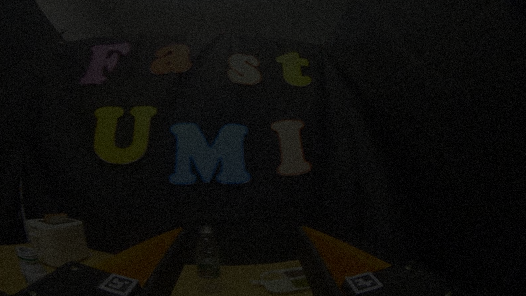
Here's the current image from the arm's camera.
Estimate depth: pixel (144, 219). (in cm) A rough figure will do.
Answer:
~72 cm
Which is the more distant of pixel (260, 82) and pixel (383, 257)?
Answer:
pixel (260, 82)
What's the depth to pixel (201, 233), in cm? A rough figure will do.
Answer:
~46 cm
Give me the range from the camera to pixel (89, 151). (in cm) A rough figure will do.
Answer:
~73 cm
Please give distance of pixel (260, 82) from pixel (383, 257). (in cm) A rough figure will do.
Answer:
~103 cm
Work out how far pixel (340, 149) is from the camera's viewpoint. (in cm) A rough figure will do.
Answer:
~92 cm
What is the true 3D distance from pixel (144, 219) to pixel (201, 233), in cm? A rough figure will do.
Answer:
~42 cm
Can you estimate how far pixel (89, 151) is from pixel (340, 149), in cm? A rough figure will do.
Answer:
~110 cm
